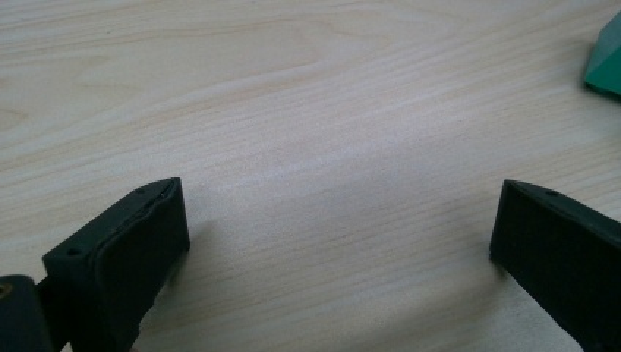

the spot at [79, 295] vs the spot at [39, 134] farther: the spot at [39, 134]
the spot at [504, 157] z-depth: 11.0 centimeters
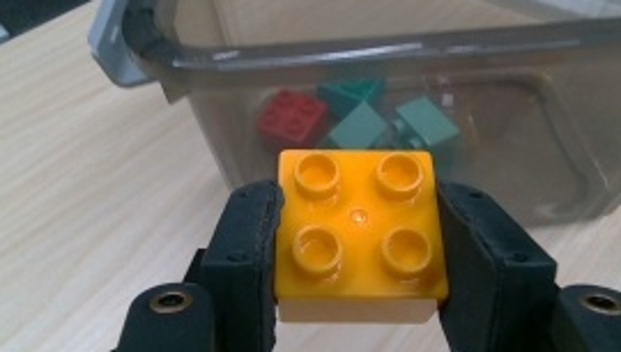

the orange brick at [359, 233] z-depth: 9.8 centimeters
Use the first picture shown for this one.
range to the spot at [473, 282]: 9.3 centimeters
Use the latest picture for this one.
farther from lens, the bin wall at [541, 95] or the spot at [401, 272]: the bin wall at [541, 95]
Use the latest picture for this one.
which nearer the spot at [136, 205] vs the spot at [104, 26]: the spot at [104, 26]
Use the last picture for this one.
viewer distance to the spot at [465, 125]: 18.5 centimeters
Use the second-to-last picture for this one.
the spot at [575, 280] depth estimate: 6.3 centimeters
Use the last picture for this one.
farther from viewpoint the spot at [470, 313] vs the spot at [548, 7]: the spot at [548, 7]
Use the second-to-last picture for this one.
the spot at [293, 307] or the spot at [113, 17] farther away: the spot at [113, 17]
